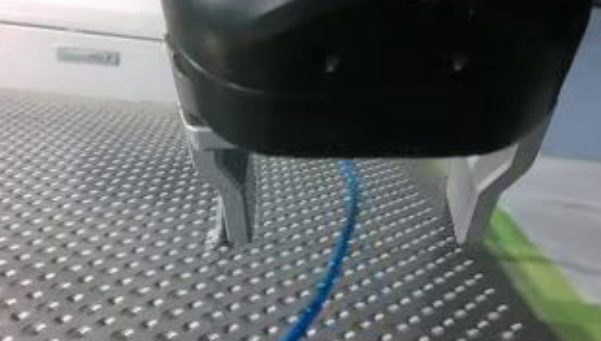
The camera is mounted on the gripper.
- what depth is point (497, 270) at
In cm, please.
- roughly 39.8 cm
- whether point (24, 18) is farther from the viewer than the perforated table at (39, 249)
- yes
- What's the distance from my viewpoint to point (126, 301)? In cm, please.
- roughly 30.3 cm
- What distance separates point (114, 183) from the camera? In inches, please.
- roughly 18.2 in
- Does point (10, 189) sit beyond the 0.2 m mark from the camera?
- yes
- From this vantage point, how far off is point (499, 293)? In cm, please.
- roughly 36.4 cm
